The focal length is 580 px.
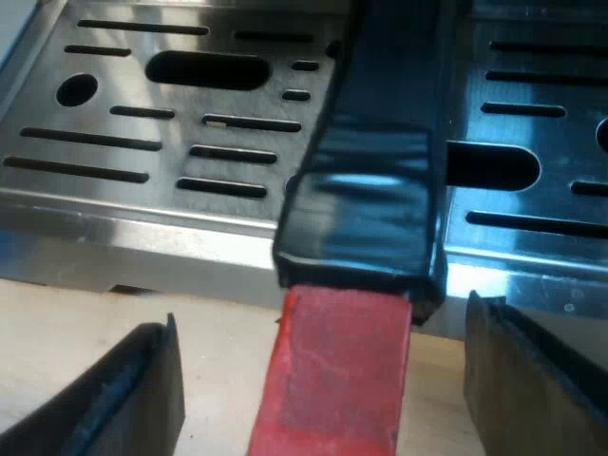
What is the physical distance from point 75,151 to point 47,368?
0.10 meters

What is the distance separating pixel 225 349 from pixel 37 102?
138 millimetres

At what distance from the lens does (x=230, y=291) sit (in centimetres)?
22.7

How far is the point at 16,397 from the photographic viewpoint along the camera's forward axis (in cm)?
25.5

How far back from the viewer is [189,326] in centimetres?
26.1

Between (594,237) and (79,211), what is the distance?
186 mm

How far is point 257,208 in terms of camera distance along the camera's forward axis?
0.710ft

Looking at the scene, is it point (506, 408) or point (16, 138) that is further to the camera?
point (16, 138)

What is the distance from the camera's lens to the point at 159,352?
3.91 inches

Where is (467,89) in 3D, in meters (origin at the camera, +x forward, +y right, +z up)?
(0.223, 0.059, 0.057)

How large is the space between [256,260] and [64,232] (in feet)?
0.26

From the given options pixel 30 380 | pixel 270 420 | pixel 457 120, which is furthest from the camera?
pixel 30 380

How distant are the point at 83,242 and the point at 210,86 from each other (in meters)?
0.09

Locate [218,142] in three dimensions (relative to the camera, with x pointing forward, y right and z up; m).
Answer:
(0.233, -0.038, 0.038)

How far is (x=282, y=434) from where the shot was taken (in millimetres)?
90

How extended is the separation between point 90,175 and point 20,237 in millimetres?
36

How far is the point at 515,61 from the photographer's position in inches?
8.87

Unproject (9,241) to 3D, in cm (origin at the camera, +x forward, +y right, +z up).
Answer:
(23.8, -12.3, -0.1)

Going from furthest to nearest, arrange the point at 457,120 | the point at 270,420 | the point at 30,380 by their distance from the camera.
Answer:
1. the point at 30,380
2. the point at 457,120
3. the point at 270,420

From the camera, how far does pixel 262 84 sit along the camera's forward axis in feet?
0.83

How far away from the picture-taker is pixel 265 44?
0.25 meters

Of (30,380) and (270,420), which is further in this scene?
(30,380)

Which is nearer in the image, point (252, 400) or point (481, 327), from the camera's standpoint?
point (481, 327)
